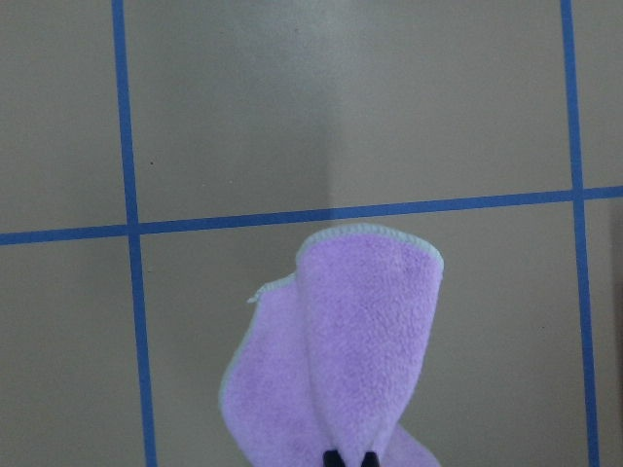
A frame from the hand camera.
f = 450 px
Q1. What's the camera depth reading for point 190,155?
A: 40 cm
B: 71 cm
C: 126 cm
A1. A

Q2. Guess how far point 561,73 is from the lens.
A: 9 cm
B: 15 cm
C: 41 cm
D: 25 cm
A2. C

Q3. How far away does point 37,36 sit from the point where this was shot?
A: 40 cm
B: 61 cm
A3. A

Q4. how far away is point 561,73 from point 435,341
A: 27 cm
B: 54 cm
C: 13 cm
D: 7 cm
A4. A

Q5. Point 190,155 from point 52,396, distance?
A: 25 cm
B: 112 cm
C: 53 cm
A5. A

